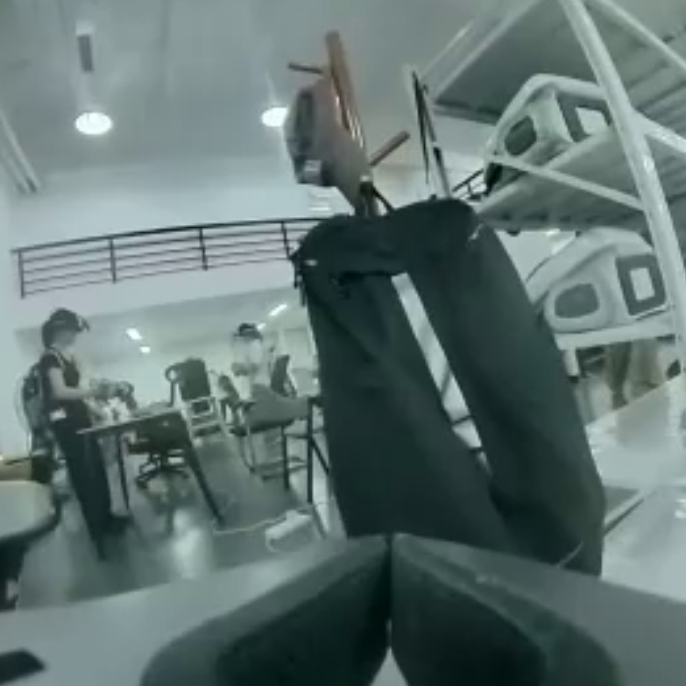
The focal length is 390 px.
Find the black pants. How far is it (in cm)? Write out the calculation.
Location: (432, 392)
Edge pixels: (325, 417), (564, 378)
Size in the image = √((564 - 325)² + (417 - 378)²) = 242 px
Real size ≈ 27.0 cm
Depth = focal length × real size / size in the image = 390 × 27.0 / 242 = 43.5 cm
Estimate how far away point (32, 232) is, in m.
4.522
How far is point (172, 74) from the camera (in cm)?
392.1
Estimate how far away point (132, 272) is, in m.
5.166
